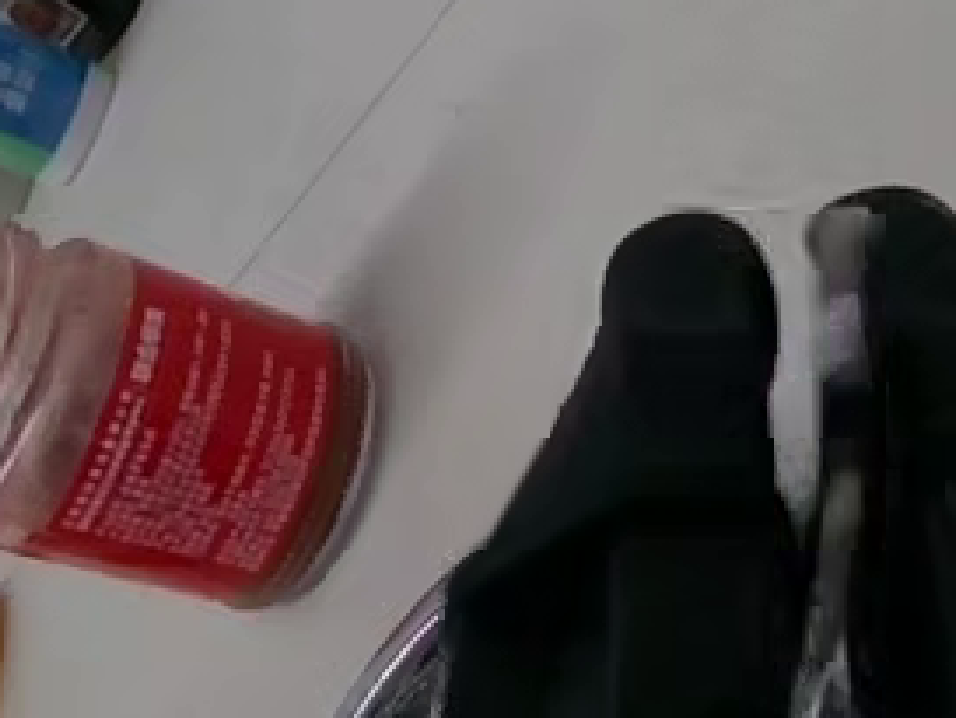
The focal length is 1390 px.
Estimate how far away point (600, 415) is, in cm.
7.4
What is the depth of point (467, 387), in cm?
25.8
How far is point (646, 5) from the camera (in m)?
0.263
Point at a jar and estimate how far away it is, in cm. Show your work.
Pixel: (96, 411)
Endpoints: (73, 560), (176, 274)
Size in pixels = sqrt((176 - 73)**2 + (560 - 274)**2) = 304 px
Physical size ~ 5.4 cm
Depth = focal length * physical size / size in pixels = 1390 * 5.4 / 304 = 24.7 cm
